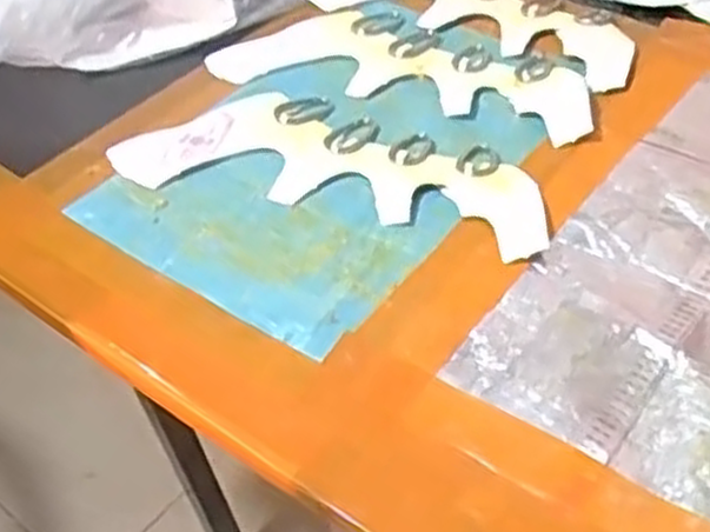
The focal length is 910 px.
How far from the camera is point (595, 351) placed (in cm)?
34.7

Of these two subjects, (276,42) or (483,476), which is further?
(276,42)

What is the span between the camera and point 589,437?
0.323 meters

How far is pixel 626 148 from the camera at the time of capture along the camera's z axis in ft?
1.408

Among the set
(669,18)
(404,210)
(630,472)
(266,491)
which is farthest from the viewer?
(266,491)

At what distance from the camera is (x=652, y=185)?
409mm

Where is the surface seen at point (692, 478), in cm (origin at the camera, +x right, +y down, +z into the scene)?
(11.4, 7.2, 30.7)

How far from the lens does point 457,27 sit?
0.530 m

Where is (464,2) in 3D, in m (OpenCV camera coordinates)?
(0.066, -0.158, 0.549)

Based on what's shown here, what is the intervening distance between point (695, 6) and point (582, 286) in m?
0.230

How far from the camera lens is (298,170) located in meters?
0.455

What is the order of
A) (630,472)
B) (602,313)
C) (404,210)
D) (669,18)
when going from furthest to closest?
(669,18), (404,210), (602,313), (630,472)

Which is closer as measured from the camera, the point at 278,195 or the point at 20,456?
the point at 278,195

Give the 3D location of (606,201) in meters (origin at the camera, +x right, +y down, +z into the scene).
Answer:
(0.112, -0.028, 0.404)

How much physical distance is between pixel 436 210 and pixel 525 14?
0.175 meters

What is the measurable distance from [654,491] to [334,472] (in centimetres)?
11.0

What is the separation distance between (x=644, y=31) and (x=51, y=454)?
98.6 cm

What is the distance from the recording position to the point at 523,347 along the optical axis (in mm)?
355

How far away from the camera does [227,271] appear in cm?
41.0

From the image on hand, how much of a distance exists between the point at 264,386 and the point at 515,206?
0.458 feet

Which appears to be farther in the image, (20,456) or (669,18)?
(20,456)

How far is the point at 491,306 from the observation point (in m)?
0.374

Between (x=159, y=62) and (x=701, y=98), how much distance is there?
30.7cm
